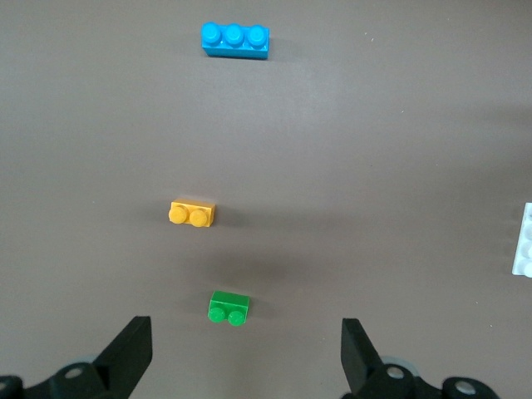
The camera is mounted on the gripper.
Find the gripper displacement, left-right and up-down in the camera view, that aligns it with the blue brick at pixel (233, 41).
left 3.8 cm, then up 25.9 cm
Which way is the small orange-yellow plastic block at pixel (196, 214) from the fingertips, left or right, and how far?
left 9.8 cm
Robot, how far forward along the gripper's axis is the blue brick at pixel (233, 41) from your fingertips?
29.9 cm
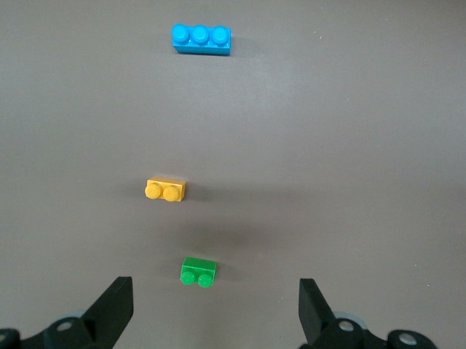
Find the gripper displacement, left-right and up-down in the camera view, that aligns it with the small orange-yellow plastic block at pixel (167, 189).
left 10.7 cm, then up 1.3 cm
Which way is the green brick at pixel (198, 270) from the fingertips, left or right, and how far?
left 5.9 cm
Robot, how far forward along the gripper's axis is the green brick at pixel (198, 270) from your fingertips?
35.0 cm
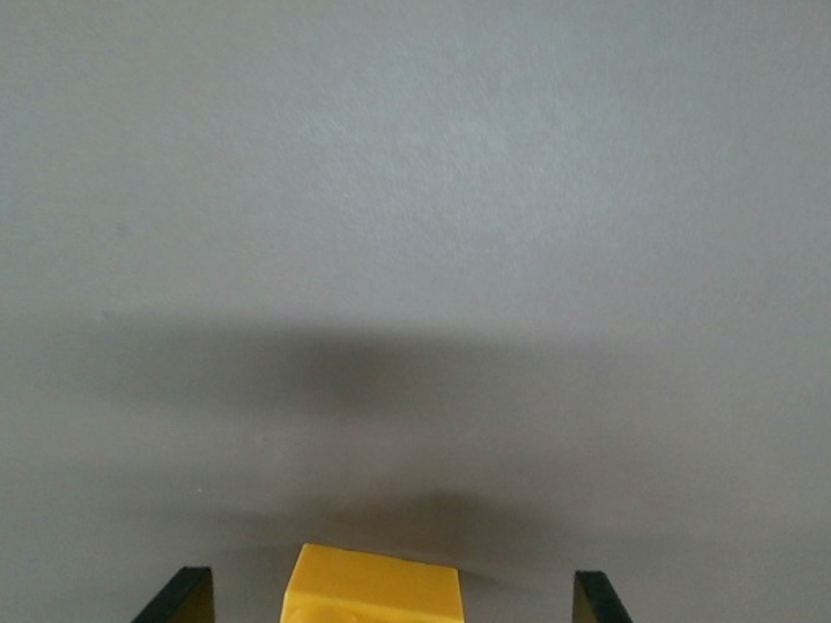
Find the gripper displacement, left-right and up-down in the camera view, that aligns it with the small orange-yellow plastic block at pixel (372, 620).
left 1.1 cm, then down 3.2 cm
Robot, how far forward along the gripper's axis is the small orange-yellow plastic block at pixel (372, 620) from your fingertips?
3.9 cm
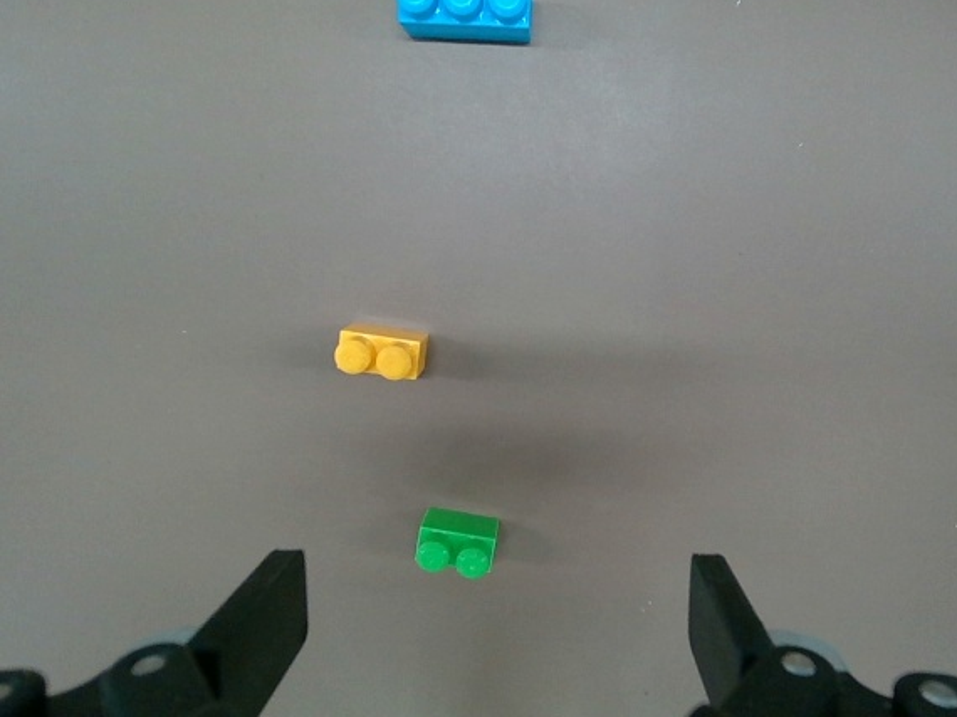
Find the gripper displacement, left-right and up-down in the camera view, that aligns it with the blue brick at pixel (460, 7).
left 4.6 cm, then up 25.3 cm
Robot, how far forward along the gripper's axis is the small orange-yellow plastic block at pixel (371, 348) from your fingertips?
33.2 cm
